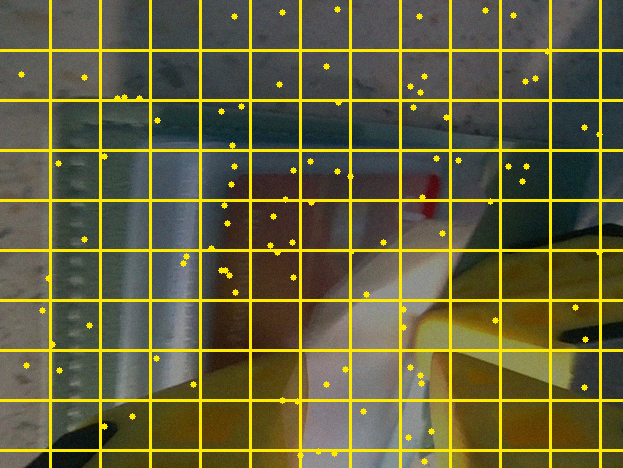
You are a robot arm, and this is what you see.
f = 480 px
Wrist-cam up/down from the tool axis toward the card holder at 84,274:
up
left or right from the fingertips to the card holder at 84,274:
left
